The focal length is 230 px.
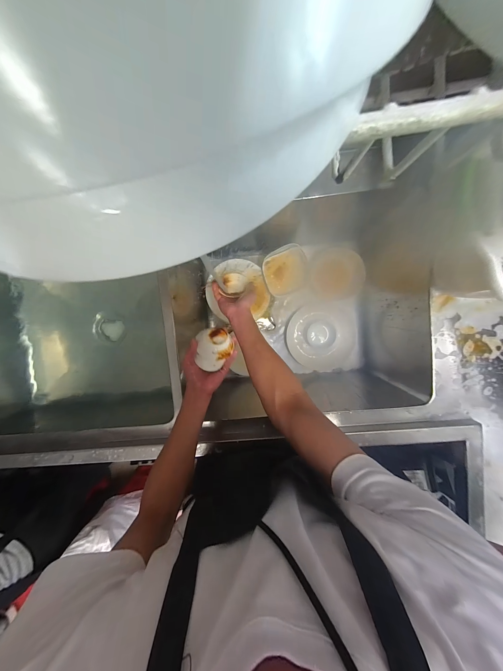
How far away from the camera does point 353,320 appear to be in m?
0.855

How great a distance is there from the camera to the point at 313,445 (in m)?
0.317

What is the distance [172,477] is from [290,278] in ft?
2.323

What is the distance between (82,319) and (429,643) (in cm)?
100.3

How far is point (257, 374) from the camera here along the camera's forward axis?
0.443m

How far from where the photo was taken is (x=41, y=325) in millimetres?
713

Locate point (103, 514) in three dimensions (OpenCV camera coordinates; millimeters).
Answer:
(-752, 909, 1161)

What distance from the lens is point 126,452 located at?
1.901 ft

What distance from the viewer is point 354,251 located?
2.643 feet

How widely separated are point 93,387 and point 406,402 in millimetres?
1089

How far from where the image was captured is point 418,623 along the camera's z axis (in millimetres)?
155

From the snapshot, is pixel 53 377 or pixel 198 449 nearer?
pixel 198 449

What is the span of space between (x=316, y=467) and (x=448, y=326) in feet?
1.561

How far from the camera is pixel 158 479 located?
40.7cm

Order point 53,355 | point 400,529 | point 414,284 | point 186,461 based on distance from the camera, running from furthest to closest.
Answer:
point 53,355
point 414,284
point 186,461
point 400,529

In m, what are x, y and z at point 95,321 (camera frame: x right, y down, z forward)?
(-0.559, -0.052, 0.820)

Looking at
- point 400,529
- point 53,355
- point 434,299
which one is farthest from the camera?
point 53,355

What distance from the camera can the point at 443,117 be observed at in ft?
0.226

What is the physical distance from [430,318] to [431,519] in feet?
1.526

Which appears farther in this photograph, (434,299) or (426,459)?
(426,459)

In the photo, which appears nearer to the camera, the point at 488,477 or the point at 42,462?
the point at 488,477

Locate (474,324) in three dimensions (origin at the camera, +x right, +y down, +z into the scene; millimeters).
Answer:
(522, -26, 534)

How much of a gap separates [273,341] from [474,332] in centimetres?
58.1
